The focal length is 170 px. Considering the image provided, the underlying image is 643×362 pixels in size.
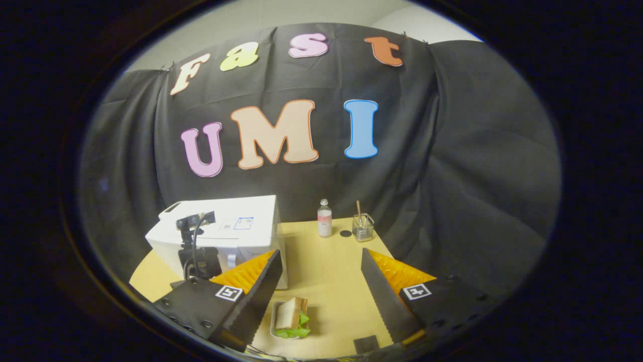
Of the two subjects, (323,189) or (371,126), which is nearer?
(371,126)

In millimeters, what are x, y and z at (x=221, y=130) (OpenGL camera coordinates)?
(-456, 277, -588)

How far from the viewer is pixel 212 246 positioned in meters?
0.278

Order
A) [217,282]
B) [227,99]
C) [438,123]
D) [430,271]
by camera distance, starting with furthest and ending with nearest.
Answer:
[430,271] → [438,123] → [227,99] → [217,282]

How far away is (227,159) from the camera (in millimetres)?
641

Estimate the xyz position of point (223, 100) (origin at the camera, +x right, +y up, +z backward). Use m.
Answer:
(-0.451, 0.436, -0.535)

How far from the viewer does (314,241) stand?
0.655 meters

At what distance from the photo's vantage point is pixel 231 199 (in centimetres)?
51.1

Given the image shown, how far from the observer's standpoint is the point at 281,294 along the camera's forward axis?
1.245 feet

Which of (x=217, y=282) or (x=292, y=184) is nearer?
(x=217, y=282)

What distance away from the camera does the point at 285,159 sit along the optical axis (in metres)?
0.670

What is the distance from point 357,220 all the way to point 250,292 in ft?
2.114

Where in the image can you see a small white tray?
(273,321)

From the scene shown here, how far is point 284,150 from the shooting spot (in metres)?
0.656

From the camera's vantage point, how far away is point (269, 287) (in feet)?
0.306

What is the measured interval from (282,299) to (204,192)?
27.10 inches

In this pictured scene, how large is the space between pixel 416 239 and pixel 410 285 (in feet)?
3.304

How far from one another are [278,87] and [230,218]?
1.976 feet
